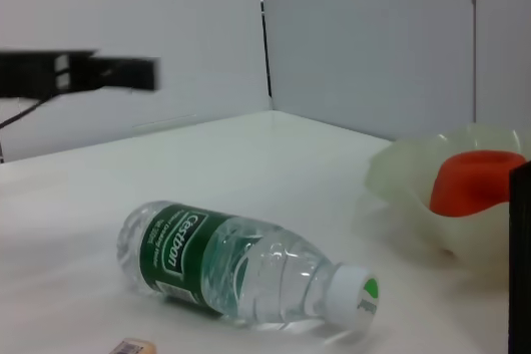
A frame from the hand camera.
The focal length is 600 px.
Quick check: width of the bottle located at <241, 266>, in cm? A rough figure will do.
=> ~6 cm
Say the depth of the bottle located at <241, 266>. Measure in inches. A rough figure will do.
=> ~14 in
